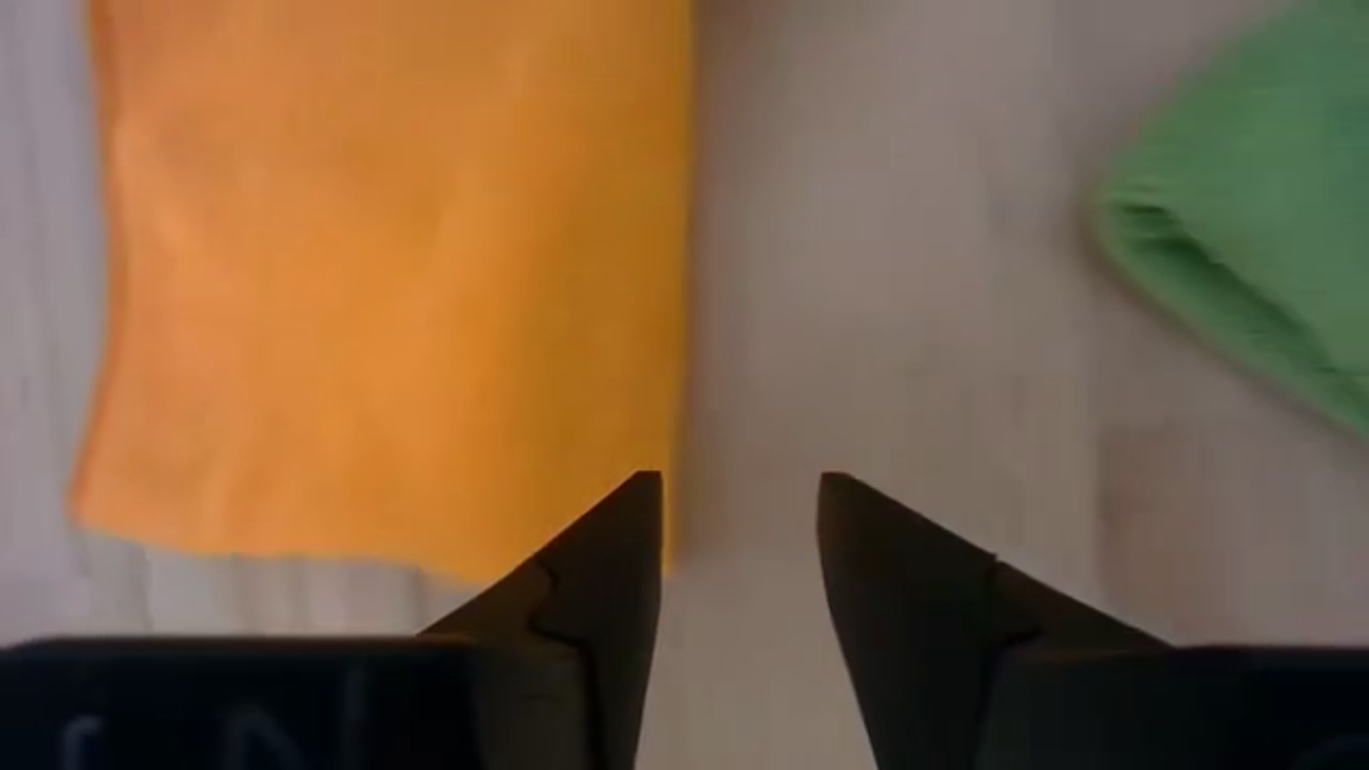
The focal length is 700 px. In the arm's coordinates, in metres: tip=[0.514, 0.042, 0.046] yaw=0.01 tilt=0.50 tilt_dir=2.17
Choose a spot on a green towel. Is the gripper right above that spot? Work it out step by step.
Green towel: pixel (1233, 214)
Spot straight below the gripper: (796, 489)
Error right in the image ≈ 0.075 m
Error up in the image ≈ 0.047 m
Image right, in the arm's axes = (cos(yaw), sin(yaw)) = (cos(0.01), sin(0.01)) = (1.000, 0.010)
Image up, in the arm's axes = (-sin(yaw), cos(yaw)) = (-0.010, 1.000)
Move = error right × image right + error up × image up = 0.075 × (1.000, 0.010) + 0.047 × (-0.010, 1.000) = (0.075, 0.048) m
Goal = tip + move = (0.514, 0.042) + (0.075, 0.048) = (0.589, 0.090) m
Distance to move = √(0.075² + 0.048²) = 0.089 m
Lined up (within 0.02 m)? 0.089 ≥ 0.02, so no
